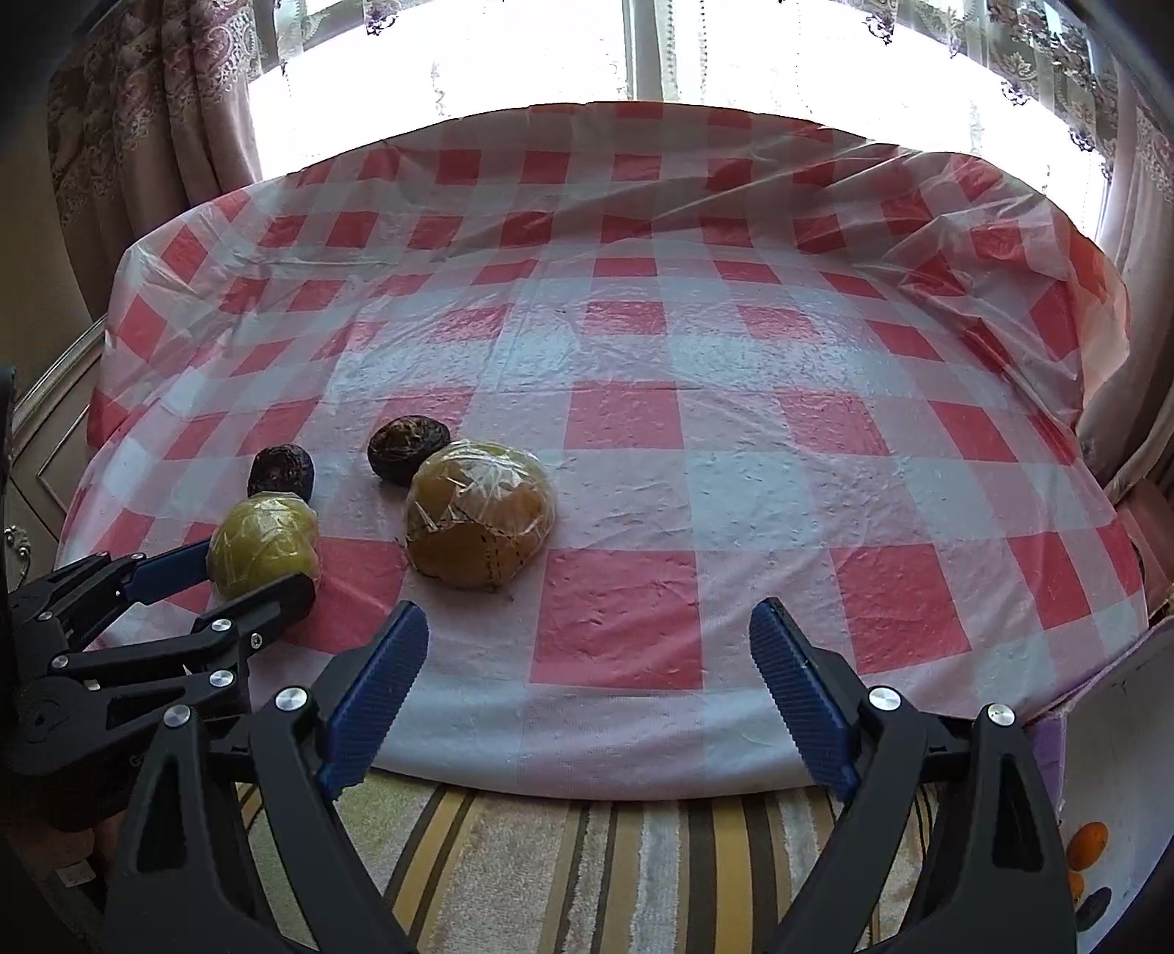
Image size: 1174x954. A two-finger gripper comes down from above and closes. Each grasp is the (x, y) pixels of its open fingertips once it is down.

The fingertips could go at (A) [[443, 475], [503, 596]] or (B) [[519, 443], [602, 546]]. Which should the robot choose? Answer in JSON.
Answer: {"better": "A", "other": "slips"}

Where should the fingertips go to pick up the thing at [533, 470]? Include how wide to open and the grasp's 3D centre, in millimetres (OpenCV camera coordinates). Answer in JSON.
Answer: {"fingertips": [[384, 563], [579, 486]], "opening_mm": 85, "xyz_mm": [-42, 15, 174]}

